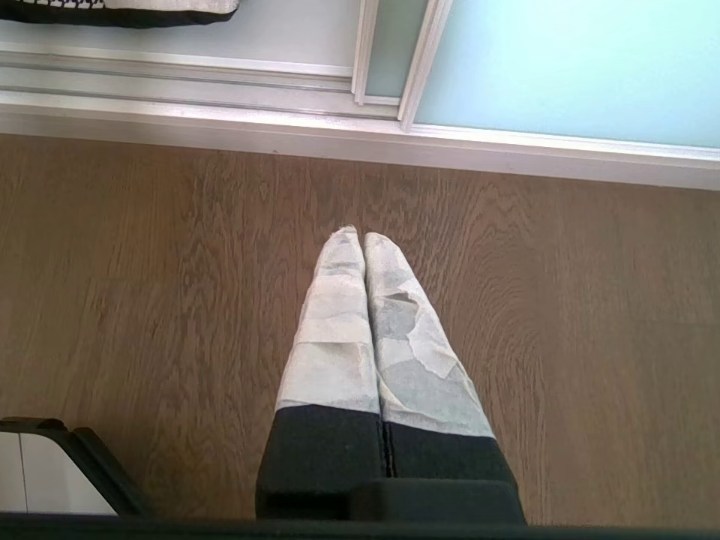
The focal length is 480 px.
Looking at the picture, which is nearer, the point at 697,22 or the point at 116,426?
the point at 697,22

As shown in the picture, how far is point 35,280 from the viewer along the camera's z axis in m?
0.65

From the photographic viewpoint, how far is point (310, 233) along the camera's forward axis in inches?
27.87

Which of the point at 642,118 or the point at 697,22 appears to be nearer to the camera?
the point at 697,22

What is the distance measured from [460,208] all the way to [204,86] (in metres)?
0.42

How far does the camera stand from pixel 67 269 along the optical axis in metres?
0.66

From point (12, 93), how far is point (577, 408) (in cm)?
91.8

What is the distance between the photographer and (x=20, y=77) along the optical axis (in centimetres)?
66.0

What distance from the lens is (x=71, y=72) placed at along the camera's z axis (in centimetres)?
67.1

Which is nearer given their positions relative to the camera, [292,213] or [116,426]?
[116,426]

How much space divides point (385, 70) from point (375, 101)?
61 millimetres

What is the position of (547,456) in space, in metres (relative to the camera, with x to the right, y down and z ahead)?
(0.247, 0.246, 0.659)

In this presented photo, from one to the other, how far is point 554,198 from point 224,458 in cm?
60.7

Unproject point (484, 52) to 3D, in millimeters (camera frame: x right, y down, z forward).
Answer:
(137, -241, 547)

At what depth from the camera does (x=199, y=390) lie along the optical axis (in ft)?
2.07

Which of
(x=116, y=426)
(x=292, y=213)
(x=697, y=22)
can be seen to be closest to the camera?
(x=697, y=22)

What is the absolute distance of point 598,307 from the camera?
2.377ft

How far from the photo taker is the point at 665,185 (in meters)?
0.79

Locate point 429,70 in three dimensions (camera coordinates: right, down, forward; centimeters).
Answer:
(8.0, -23.5, 57.7)

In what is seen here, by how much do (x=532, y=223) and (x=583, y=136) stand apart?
137mm

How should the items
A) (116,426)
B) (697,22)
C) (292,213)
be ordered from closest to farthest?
(697,22)
(116,426)
(292,213)

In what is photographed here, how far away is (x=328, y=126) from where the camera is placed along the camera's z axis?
0.69 m

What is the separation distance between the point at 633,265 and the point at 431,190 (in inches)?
12.45
